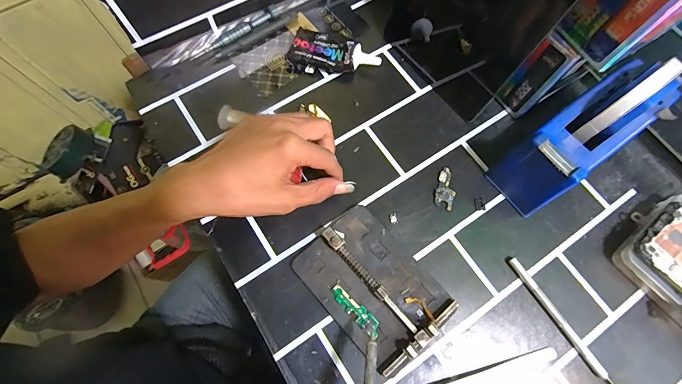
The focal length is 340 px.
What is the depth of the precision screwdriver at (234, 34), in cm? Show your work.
Edge pixels: (196, 60), (278, 13)
Physical span parallel to the image plane ≈ 10.7 cm
Span in pixels = √((278 − 196)² + (60 − 13)²) = 95 px
Distance from the camera = focal length × physical span ÷ span in pixels = 340 × 10.7 ÷ 95 = 38.3 cm
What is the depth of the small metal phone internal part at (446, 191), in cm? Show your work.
Edge pixels: (447, 166), (438, 206)
Physical span parallel to the image plane ≈ 4.1 cm
Span in pixels = √((447 − 438)² + (206 − 166)²) = 41 px
Distance from the camera = focal length × physical span ÷ span in pixels = 340 × 4.1 ÷ 41 = 34.0 cm
